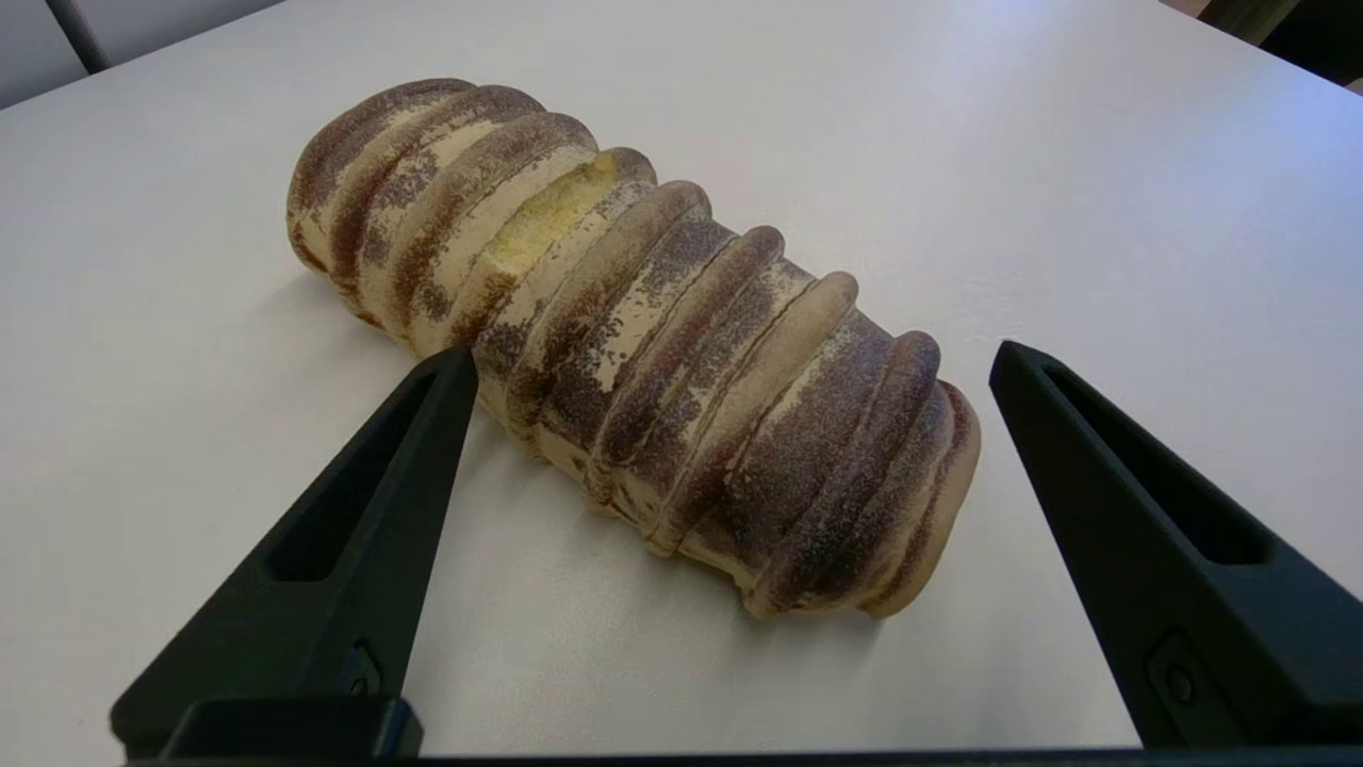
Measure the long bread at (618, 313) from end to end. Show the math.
Physical size ≈ 14.8 cm
Edges: (347, 112), (940, 552)
Size in the image = √((940 − 347)² + (552 − 112)²) = 738 px
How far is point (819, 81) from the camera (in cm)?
24.9
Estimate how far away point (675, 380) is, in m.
0.119
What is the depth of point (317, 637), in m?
0.066
